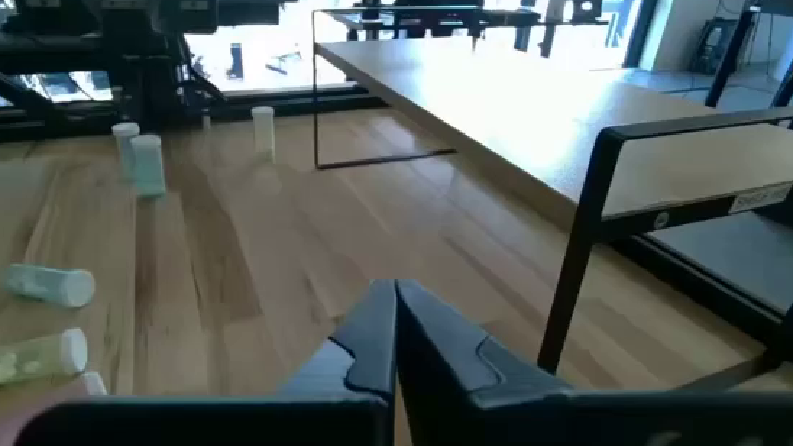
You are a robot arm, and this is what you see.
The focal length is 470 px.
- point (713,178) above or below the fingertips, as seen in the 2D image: Above
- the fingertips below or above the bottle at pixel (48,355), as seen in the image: Above
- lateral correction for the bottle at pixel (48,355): Left
